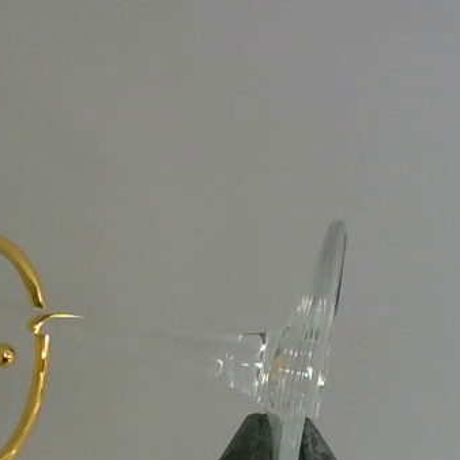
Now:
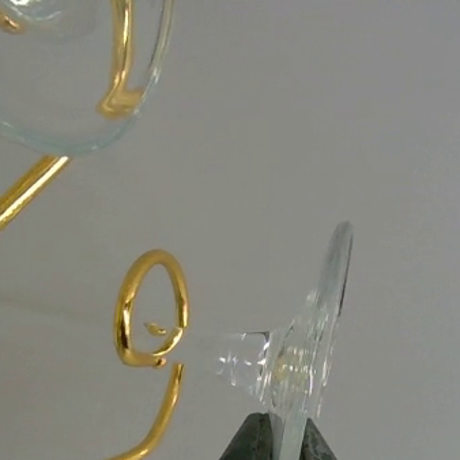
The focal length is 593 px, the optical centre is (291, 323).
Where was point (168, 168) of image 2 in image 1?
[60, 128]
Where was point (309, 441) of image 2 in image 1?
on the gripper
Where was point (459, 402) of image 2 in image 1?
[387, 351]
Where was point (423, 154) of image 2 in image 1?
[334, 89]
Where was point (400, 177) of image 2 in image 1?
[311, 117]
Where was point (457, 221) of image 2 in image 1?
[374, 159]
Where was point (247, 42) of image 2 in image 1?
out of view
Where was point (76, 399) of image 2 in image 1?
out of view
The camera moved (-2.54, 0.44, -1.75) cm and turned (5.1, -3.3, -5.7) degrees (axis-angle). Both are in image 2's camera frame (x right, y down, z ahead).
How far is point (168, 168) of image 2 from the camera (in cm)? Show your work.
In image 1: (60, 128)
Lens distortion: small
With the camera's turn undone = (60, 128) rotated by (-5.1, 3.3, 5.7) degrees = (121, 169)
Disparity in x = 121 - 168 = -47 px
Pixels from centre = 121 - 291 = -170 px
Depth = (focal length * move right - pixels from centre * move ahead) / disparity = (593 * (-2.54) - (-170) * (-1.75)) / (-47) = (-1506.22 - 297.5) / (-47) = -1803.72 / (-47) = 38.4 cm
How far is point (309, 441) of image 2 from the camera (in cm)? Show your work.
In image 1: it moves with the camera, so can't triangulate
Depth by eye ≈ 11.7 cm
